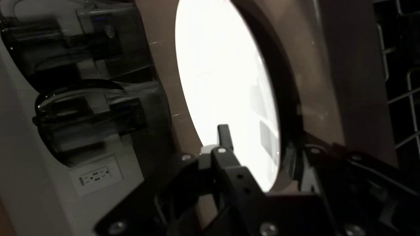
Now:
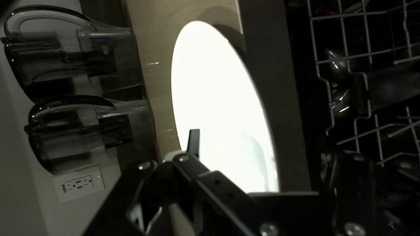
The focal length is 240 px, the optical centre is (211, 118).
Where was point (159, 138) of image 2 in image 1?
[175, 120]
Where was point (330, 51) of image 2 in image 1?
out of view
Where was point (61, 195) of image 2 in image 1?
[79, 188]
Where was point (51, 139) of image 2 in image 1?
[61, 129]
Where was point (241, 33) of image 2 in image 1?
out of view
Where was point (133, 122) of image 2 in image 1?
[145, 105]
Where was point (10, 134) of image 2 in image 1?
[20, 129]
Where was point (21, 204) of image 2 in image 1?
[40, 200]
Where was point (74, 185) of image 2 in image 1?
[91, 177]
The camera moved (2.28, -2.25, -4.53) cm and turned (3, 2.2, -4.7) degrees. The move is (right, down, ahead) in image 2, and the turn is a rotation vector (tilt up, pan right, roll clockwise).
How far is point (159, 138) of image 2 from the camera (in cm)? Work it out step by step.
In image 1: (175, 120)
Lens distortion: small
Corrected for the turn = (175, 120) rotated by (-3, -2.2, 4.7) degrees = (165, 129)
Shift in y = 129 - 138 = -9 px, too small to triangulate
Depth: about 58.0 cm
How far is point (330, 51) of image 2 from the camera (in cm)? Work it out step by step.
In image 1: out of view, so can't triangulate
Depth: about 32.5 cm
